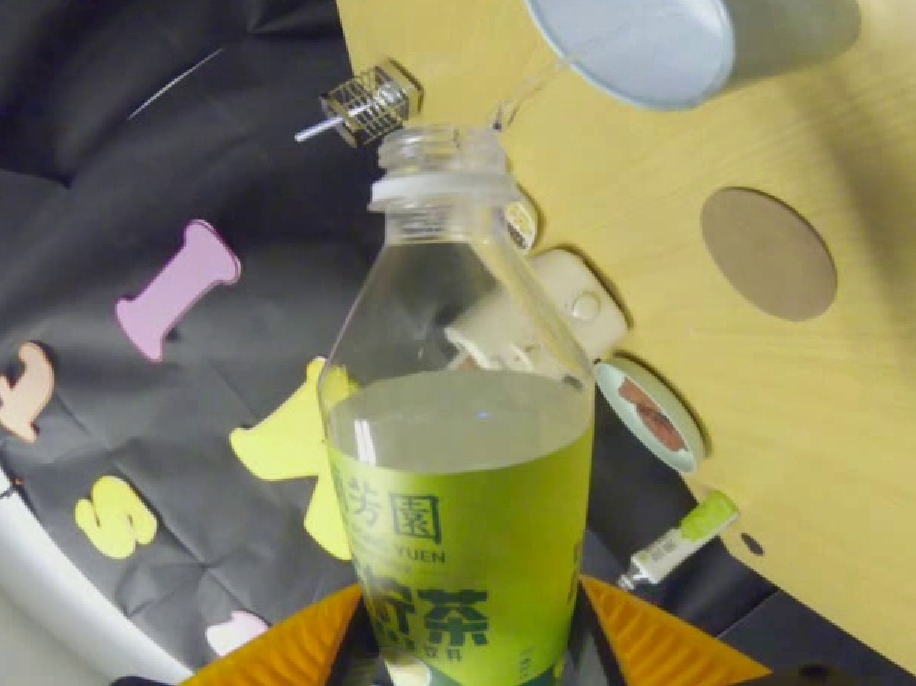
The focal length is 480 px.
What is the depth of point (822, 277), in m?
0.242
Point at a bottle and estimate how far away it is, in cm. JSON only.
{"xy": [458, 423], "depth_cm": 8.8}
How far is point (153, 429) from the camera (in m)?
0.825
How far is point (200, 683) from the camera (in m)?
0.072
